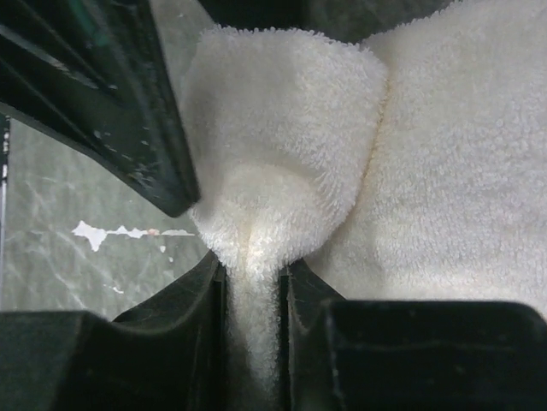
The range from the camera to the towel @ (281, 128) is 0.112 m.
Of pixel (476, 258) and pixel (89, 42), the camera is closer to pixel (89, 42).
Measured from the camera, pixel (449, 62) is 0.132 m away.
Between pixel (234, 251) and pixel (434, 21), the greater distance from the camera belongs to pixel (434, 21).
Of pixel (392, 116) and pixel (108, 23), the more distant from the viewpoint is pixel (392, 116).
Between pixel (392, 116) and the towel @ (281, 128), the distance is 0.052 m.
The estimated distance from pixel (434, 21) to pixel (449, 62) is 0.018 m.
